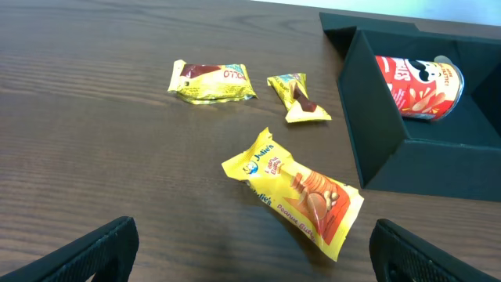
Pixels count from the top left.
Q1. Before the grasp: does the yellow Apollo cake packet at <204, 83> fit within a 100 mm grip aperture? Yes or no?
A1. yes

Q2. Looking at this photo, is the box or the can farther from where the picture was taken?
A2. can

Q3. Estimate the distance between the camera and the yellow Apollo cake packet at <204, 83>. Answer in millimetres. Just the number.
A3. 299

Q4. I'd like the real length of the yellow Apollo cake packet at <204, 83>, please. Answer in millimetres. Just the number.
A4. 95

